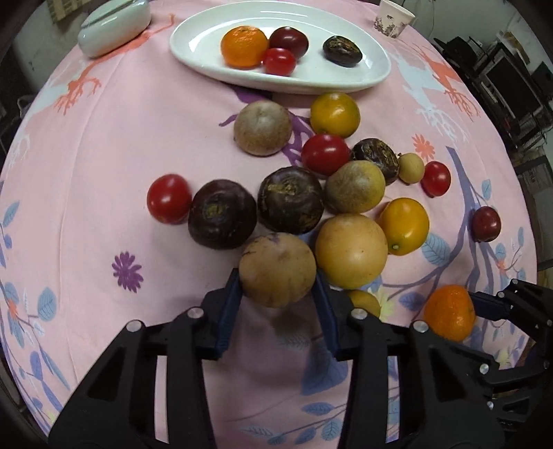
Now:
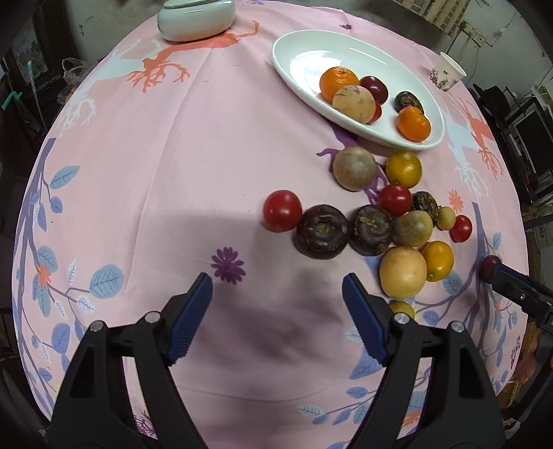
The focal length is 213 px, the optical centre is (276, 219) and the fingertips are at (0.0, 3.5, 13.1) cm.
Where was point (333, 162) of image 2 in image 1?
[234, 128]
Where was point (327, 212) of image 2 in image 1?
[219, 188]
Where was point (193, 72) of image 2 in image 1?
[105, 80]
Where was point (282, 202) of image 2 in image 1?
[164, 189]
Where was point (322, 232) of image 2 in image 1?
[214, 215]
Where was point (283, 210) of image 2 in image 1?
[164, 198]
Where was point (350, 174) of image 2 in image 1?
[249, 134]
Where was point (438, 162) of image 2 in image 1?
[391, 105]
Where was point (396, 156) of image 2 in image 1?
[318, 100]
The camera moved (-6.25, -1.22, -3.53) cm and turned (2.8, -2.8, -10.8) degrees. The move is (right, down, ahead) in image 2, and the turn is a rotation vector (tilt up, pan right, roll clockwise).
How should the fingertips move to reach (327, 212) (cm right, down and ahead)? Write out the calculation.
Same point in image 1: (219, 188)
Lens distortion: small
Without the rotation = (219, 188) rotated by (-2.8, 2.8, 10.8) degrees = (236, 190)
Shift in x = 236 - 327 = -91 px
Pixels from centre = 236 - 276 = -40 px
Depth = (focal length × move right - pixels from centre × move ahead) / shift = (213 × (-6.25) - (-40) × (-3.53)) / (-91) = (-1331.25 - 141.2) / (-91) = -1472.45 / (-91) = 16.2 cm
Right of the camera = (x - centre x) × depth / focal length = (327 - 276) × 16.2 / 213 = 3.9 cm
Down from the camera = (y - centre y) × depth / focal length = (212 - 219) × 16.2 / 213 = -0.5 cm
Offset = (right, down, depth) - fingertips = (3.9, -0.5, 16.2) - (0.0, 3.5, 13.1) = (3.9, -4.0, 3.1) cm
Would closing now pinch that exact spot? no
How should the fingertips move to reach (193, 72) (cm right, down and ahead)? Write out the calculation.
Same point in image 1: (105, 80)
Lens distortion: too large to triangulate
Depth by eye ≈ 20.6 cm
Right of the camera ≈ -10.5 cm
Down from the camera ≈ -18.7 cm
Offset = (right, down, depth) - fingertips = (-10.5, -18.7, 20.6) - (0.0, 3.5, 13.1) = (-10.5, -22.2, 7.5) cm
Would closing now pinch that exact spot? no
